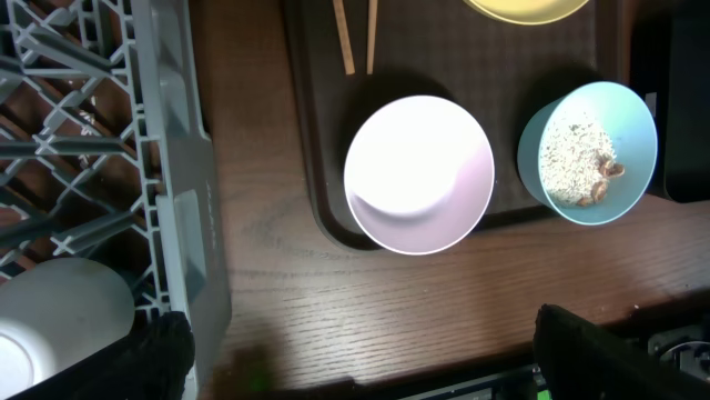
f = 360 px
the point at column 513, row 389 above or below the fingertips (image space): below
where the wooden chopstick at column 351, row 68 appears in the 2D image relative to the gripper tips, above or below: above
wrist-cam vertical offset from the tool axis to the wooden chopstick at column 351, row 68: 39 mm up
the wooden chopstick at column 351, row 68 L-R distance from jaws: 5 mm left
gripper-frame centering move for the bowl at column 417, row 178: 53 mm right, 49 mm down
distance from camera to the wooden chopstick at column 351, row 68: 294 mm
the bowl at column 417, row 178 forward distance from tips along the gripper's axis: 220 mm
